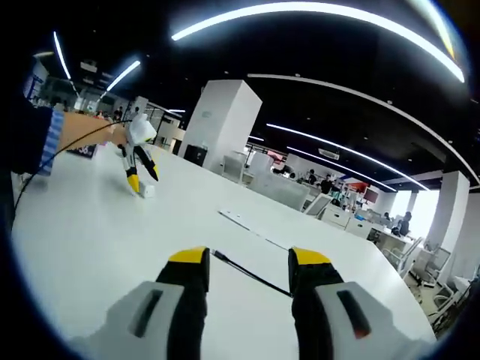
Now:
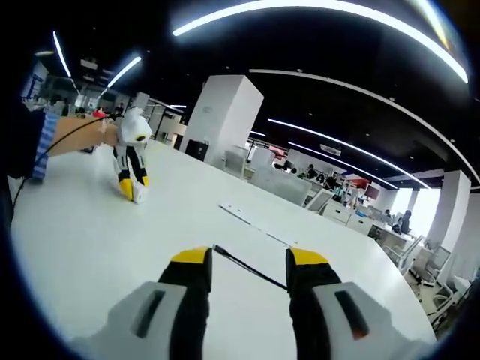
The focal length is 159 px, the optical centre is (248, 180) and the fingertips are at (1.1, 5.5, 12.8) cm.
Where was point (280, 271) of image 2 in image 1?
[279, 276]
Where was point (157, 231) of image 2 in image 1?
[158, 236]
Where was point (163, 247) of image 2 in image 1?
[163, 249]
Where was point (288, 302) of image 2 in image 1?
[290, 302]
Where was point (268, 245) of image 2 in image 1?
[267, 250]
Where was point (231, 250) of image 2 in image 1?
[230, 256]
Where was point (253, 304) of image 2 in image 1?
[252, 307]
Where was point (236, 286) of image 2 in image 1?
[235, 290]
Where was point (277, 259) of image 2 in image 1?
[277, 264]
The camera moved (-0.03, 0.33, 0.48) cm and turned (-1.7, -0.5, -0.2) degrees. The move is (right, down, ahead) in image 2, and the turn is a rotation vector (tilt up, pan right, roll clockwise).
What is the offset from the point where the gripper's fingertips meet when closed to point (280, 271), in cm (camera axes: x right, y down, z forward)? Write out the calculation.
Same point in image 1: (279, 276)
Lens distortion: too large to triangulate
Estimated depth: about 26.0 cm
Right of the camera: about 6.0 cm
Down from the camera: about 17.2 cm
Offset = (right, down, depth) - fingertips = (6.0, 17.2, 26.0) - (1.1, 5.5, 12.8) = (4.9, 11.7, 13.2) cm
Between the fingers? no
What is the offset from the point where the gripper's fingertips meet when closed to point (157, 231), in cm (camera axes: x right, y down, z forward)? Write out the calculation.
Same point in image 1: (158, 236)
Lens distortion: too large to triangulate
Estimated depth: about 24.2 cm
Right of the camera: about -16.4 cm
Down from the camera: about 9.1 cm
Offset = (right, down, depth) - fingertips = (-16.4, 9.1, 24.2) - (1.1, 5.5, 12.8) = (-17.5, 3.6, 11.4) cm
Between the fingers? no
